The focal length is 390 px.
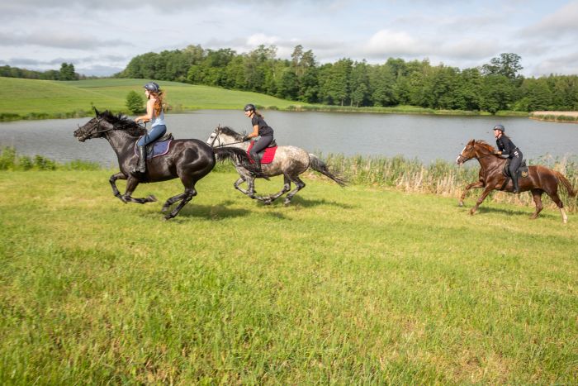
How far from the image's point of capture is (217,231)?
862cm

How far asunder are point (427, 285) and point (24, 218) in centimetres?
832

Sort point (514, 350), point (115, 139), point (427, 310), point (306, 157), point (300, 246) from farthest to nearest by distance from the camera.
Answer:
point (306, 157) → point (115, 139) → point (300, 246) → point (427, 310) → point (514, 350)

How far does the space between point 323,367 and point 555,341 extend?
303 cm

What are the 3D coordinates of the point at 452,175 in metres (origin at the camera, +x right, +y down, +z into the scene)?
(8.27, -0.88, 19.64)

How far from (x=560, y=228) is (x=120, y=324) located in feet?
45.6

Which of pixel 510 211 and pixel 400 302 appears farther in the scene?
pixel 510 211

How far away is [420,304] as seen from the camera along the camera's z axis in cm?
539

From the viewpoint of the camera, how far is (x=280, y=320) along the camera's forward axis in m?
4.60

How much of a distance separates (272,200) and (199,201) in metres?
2.28

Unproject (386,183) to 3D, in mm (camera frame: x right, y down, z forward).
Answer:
(5162, -523, 20438)

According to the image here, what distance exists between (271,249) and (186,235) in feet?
6.10

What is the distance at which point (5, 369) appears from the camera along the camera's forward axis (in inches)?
127

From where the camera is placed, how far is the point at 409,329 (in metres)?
4.82

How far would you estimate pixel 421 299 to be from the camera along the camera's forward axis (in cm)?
554

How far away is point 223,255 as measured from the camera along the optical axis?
671cm

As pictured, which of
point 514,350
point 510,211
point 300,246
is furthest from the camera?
point 510,211

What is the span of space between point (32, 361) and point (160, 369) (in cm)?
109

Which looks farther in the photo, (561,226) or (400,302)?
(561,226)

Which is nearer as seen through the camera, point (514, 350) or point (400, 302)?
point (514, 350)

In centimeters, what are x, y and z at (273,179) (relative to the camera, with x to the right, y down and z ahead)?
(-74, -64, 1880)

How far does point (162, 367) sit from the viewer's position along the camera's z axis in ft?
12.1

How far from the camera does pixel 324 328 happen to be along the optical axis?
4551 millimetres
